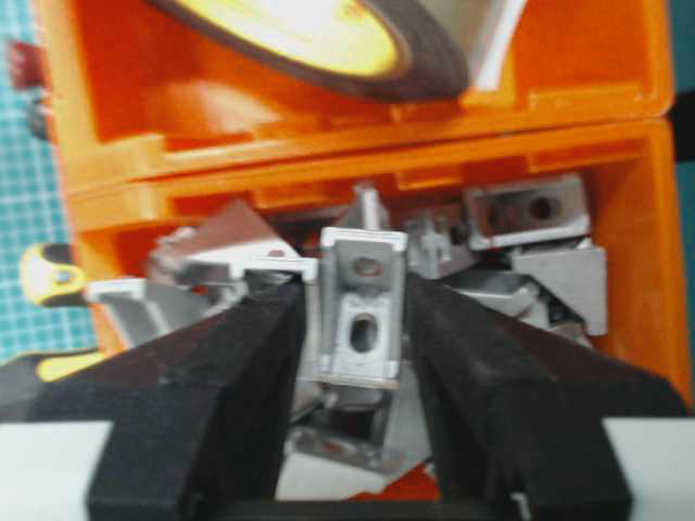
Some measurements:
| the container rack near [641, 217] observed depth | 7.8 in |
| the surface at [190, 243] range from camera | 7.5 in |
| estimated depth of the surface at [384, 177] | 7.2 in |
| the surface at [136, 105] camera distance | 8.6 in |
